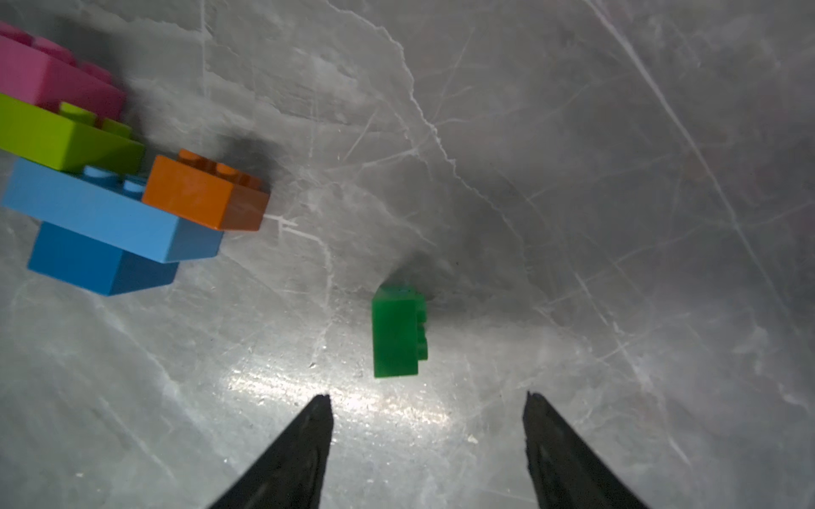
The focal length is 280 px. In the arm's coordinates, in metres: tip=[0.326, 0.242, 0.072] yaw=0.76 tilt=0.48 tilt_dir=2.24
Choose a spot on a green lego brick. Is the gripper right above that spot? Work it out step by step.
Green lego brick: at (397, 304)
Spot straight below the gripper: (419, 378)
Offset right in the image ≈ -0.010 m
Offset up in the image ≈ 0.029 m
Image right, in the arm's axes = (cos(yaw), sin(yaw)) = (cos(0.76), sin(0.76)) = (0.725, 0.689)
Image up, in the arm's axes = (-sin(yaw), cos(yaw)) = (-0.689, 0.725)
Move = offset right · image right + offset up · image up = -0.010 · (0.725, 0.689) + 0.029 · (-0.689, 0.725) = (-0.027, 0.014) m
New position = tip + move = (0.326, 0.242) + (-0.027, 0.014) = (0.299, 0.256) m
Length of the move = √((-0.027)² + 0.014²) = 0.030 m
Lined up (within 0.02 m)? 0.030 ≥ 0.02, so no
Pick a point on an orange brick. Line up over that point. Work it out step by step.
Orange brick: at (199, 189)
Spot straight below the gripper: (419, 378)
Offset right in the image ≈ -0.094 m
Offset up in the image ≈ 0.073 m
Image right, in the arm's axes = (cos(yaw), sin(yaw)) = (cos(0.76), sin(0.76)) = (0.725, 0.689)
Image up, in the arm's axes = (-sin(yaw), cos(yaw)) = (-0.689, 0.725)
Move = offset right · image right + offset up · image up = -0.094 · (0.725, 0.689) + 0.073 · (-0.689, 0.725) = (-0.118, -0.012) m
New position = tip + move = (0.326, 0.242) + (-0.118, -0.012) = (0.208, 0.230) m
Length of the move = √((-0.118)² + (-0.012)²) = 0.119 m
Lined up before the move (within 0.02 m)? 0.119 ≥ 0.02, so no
